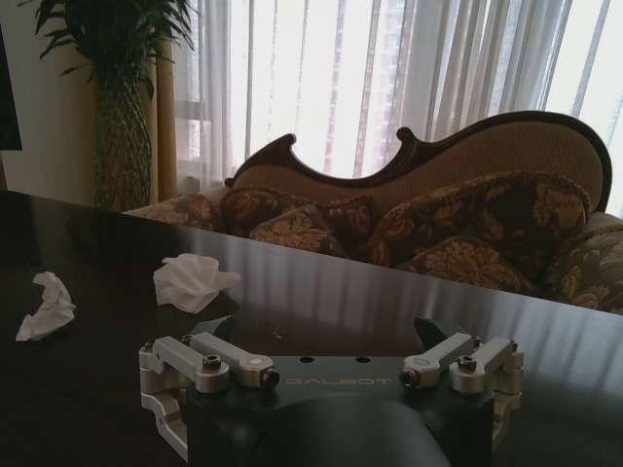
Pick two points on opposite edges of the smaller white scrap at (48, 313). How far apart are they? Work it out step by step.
True size ~ 6.2 cm
Edge pixels: (41, 339), (60, 278)
Apparent size = sqrt((60 - 41)**2 + (339 - 278)**2) = 64 px
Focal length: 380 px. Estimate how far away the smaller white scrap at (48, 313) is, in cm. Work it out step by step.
Depth = focal length * true size / apparent size = 380 * 6.2 / 64 = 36.8 cm
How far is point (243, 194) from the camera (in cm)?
172.6
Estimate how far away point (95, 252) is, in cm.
53.9
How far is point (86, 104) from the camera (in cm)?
267.2
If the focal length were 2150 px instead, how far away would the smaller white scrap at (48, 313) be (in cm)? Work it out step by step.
Depth = focal length * true size / apparent size = 2150 * 6.2 / 64 = 208.3 cm
